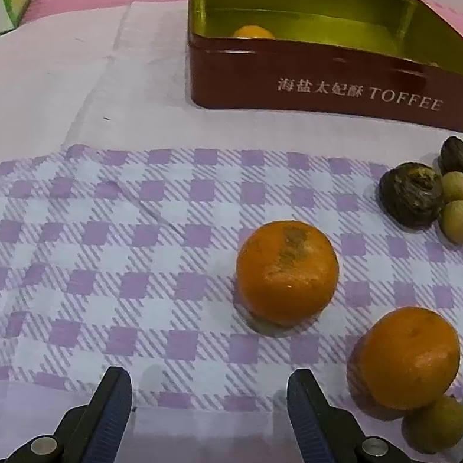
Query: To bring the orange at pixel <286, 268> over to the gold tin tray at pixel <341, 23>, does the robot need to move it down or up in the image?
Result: Up.
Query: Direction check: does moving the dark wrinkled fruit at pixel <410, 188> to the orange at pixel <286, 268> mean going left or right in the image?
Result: Left.
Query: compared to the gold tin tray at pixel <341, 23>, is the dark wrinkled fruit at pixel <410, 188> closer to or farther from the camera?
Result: Closer.
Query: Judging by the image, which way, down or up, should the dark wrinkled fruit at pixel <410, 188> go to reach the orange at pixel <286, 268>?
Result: Down.
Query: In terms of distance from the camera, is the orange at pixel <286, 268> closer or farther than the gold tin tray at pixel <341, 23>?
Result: Closer.
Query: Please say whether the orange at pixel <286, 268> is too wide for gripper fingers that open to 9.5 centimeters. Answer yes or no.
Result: No.
